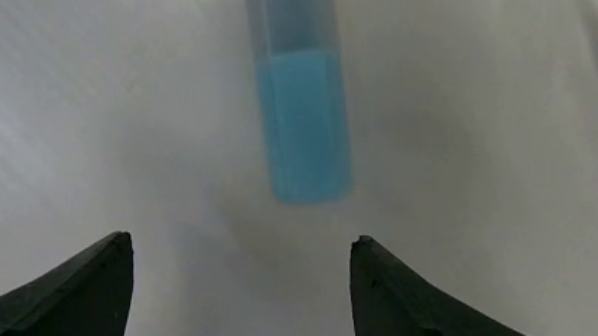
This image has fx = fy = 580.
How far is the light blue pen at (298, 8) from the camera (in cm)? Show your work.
Actual span ≈ 2.4 cm
Endpoints: (249, 15), (332, 4)
Span in pixels = √((332 − 249)² + (15 − 4)²) = 84 px
Depth = focal length × actual span ÷ span in pixels = 580 × 2.4 ÷ 84 = 16.6 cm
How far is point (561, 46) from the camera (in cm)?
17.2
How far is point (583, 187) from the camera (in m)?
0.18
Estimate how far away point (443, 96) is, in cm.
17.5
